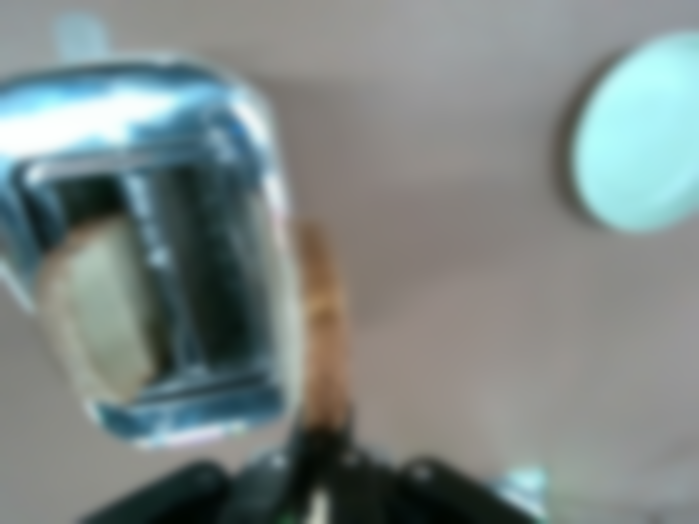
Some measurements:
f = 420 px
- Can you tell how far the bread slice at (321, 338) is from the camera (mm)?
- 137 mm
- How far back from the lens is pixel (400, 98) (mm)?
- 410 mm
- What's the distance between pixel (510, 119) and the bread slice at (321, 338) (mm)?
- 386 mm
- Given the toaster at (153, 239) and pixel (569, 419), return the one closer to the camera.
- the toaster at (153, 239)
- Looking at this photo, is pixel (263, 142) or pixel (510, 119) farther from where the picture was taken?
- pixel (510, 119)
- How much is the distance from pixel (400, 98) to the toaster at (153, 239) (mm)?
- 275 mm
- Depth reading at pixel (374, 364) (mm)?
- 519 mm
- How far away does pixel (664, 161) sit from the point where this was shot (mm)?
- 471 mm
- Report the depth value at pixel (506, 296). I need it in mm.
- 514 mm
